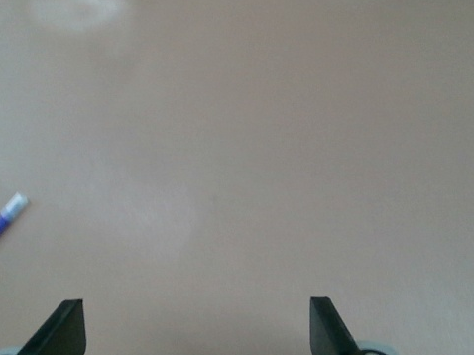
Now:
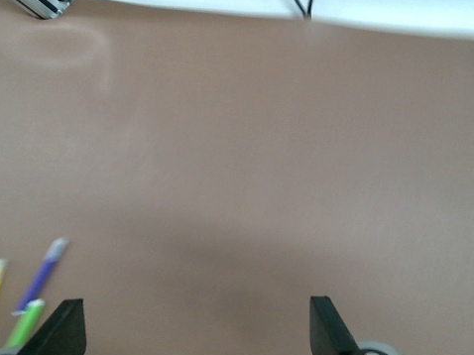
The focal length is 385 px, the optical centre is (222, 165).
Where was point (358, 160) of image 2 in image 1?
[385, 122]
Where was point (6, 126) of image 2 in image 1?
[16, 86]
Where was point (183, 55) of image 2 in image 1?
[201, 18]
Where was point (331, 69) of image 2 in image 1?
[363, 25]
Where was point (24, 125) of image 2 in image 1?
[31, 85]
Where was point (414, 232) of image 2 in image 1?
[460, 220]
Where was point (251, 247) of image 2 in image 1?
[226, 222]
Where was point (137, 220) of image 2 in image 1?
[105, 181]
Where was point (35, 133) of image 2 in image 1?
[38, 92]
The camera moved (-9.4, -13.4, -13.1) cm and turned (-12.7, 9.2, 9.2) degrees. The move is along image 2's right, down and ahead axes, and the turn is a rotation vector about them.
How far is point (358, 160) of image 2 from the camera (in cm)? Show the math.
Same point in image 1: (385, 122)
Lens distortion: small
With the camera's turn undone = (385, 122) rotated by (12.7, -9.2, -9.2) degrees = (308, 15)
Parallax in y = 15 - 160 = -145 px
Pixels from centre = 15 - 165 = -150 px
Depth = (focal length × move down - pixels from centre × move ahead) / parallax = (385 × (-13.4) - (-150) × (-13.1)) / (-145) = (-5159 - 1965) / (-145) = -7124 / (-145) = 49.1 cm
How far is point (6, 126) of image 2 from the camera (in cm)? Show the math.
Same point in image 1: (16, 86)
Lens distortion: small
With the camera's turn undone = (16, 86) rotated by (12.7, -9.2, -9.2) degrees = (-110, 24)
Parallax in x = -110 - 6 = -116 px
Pixels from centre = -110 - 222 = -332 px
Depth = (focal length × move right - pixels from centre × move ahead) / parallax = (385 × (-9.4) - (-332) × (-13.1)) / (-116) = (-3619 - 4349.2) / (-116) = -7968.2 / (-116) = 68.7 cm
